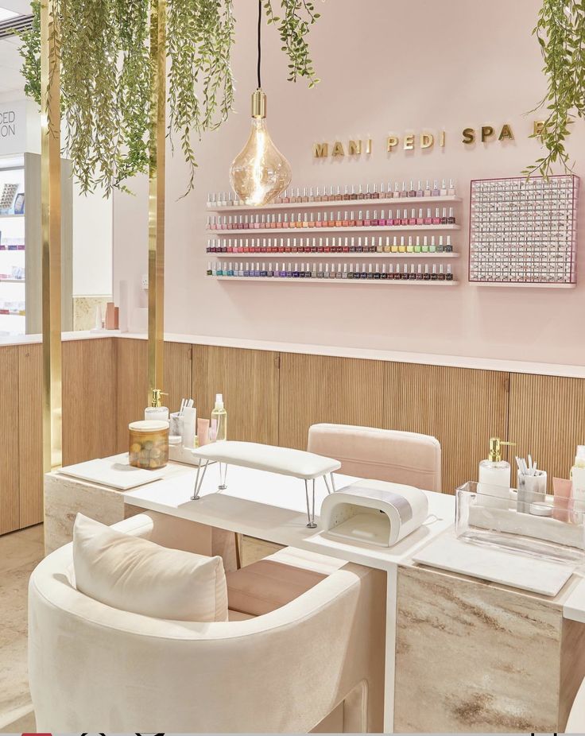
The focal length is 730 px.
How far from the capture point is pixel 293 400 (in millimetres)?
4137

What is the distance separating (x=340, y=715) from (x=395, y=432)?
3.54 feet

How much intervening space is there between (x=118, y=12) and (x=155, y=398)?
1.46 meters

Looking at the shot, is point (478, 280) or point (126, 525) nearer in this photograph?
point (126, 525)

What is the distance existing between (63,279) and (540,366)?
13.8 feet

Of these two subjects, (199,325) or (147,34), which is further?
(199,325)

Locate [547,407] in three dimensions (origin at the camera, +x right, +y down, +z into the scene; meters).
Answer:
(1.19, 0.18, 3.40)

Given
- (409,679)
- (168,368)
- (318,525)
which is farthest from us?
(168,368)

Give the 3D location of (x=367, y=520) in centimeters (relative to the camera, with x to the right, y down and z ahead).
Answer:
(21, 42, 200)

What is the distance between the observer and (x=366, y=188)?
4324 mm

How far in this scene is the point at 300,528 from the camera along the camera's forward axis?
1990 mm

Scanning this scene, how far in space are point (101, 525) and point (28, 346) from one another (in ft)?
8.73

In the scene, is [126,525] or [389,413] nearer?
[126,525]

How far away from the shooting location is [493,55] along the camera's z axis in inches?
151

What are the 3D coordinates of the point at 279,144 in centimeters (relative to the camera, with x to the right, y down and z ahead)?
(-8, -144, 469)

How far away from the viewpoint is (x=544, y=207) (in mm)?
3688

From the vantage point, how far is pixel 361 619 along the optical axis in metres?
1.74

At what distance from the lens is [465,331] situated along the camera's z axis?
407 centimetres

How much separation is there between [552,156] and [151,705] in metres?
1.67

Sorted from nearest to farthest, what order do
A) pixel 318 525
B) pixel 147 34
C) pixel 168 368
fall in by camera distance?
pixel 318 525, pixel 147 34, pixel 168 368

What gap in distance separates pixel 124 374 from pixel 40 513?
1.03 meters

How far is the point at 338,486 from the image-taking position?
93.0 inches

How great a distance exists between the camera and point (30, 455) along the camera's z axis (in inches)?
168
